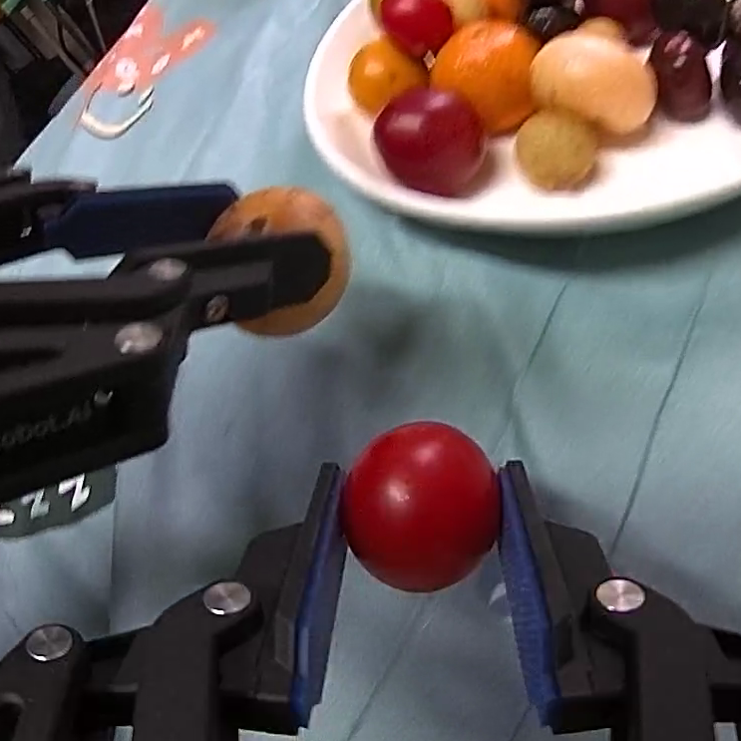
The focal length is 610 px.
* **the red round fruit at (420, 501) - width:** 3 cm
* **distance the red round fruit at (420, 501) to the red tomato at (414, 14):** 19 cm
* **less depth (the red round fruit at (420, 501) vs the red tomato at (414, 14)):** the red round fruit
